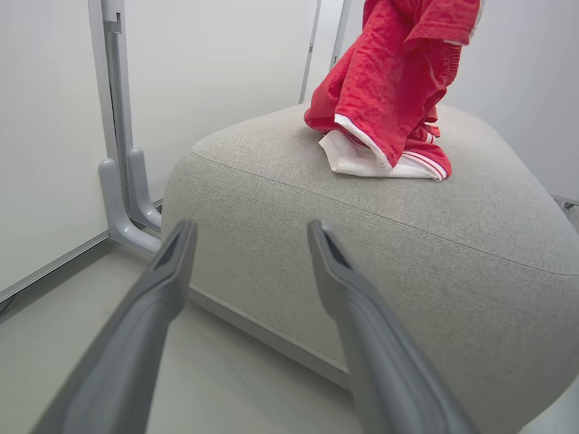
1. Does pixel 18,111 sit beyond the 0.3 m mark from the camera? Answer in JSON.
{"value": true}
